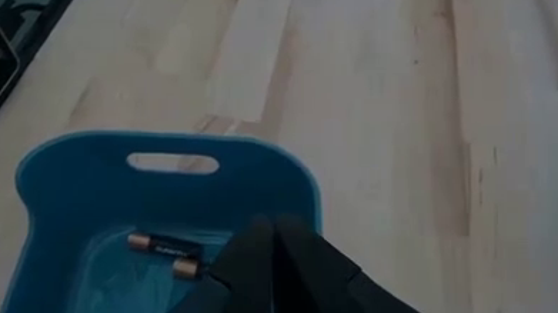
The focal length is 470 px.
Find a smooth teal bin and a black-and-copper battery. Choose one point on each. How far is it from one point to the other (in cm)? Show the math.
Smooth teal bin: at (90, 286), depth ≈ 26.6 cm
Black-and-copper battery: at (167, 245), depth ≈ 27.1 cm
Difference across the image ≈ 4.9 cm
Depth difference = 27.1 - 26.6 = 0.5 cm
Distance = √(difference across the image² + depth difference²) = √(4.9² + 0.5²) = 4.9 cm
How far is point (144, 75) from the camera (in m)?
0.367
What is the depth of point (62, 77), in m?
0.370
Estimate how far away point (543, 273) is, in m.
0.263
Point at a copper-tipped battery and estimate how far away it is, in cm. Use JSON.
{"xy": [186, 266], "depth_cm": 26.6}
